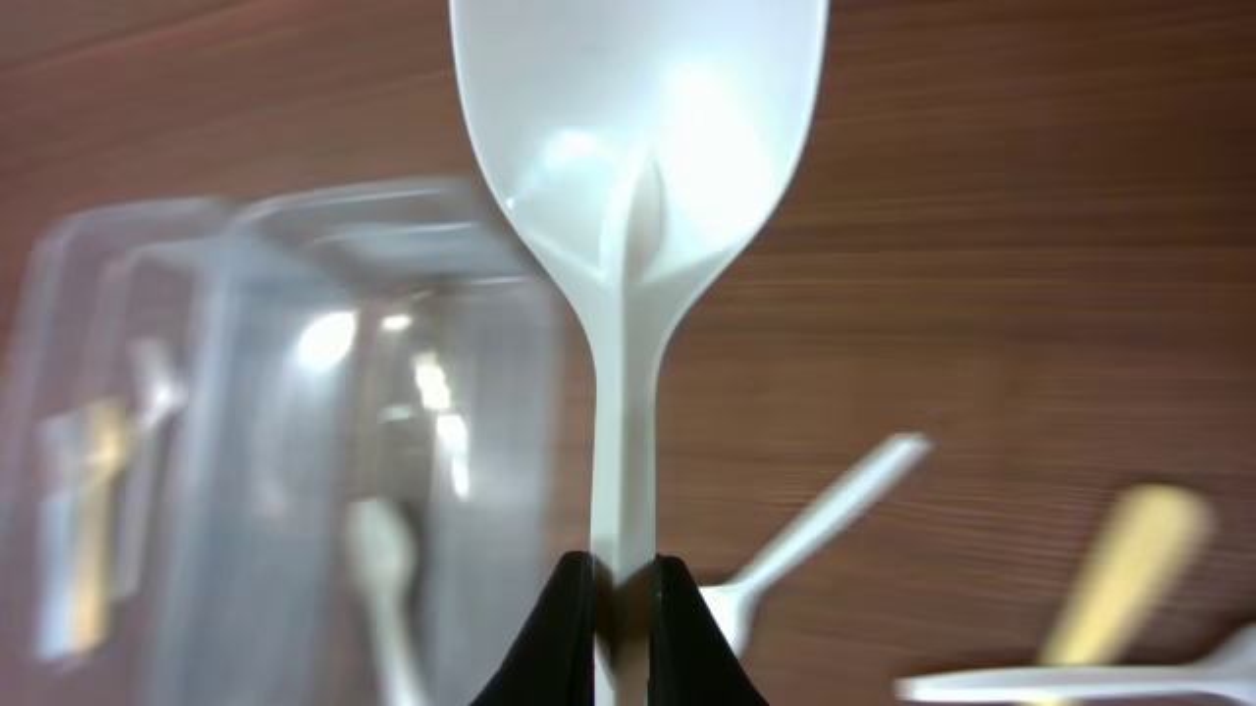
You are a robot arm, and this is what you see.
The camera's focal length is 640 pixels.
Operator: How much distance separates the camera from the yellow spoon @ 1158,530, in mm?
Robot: Somewhere near 241 mm.
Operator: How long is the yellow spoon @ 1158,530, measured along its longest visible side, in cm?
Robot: 8 cm or so.
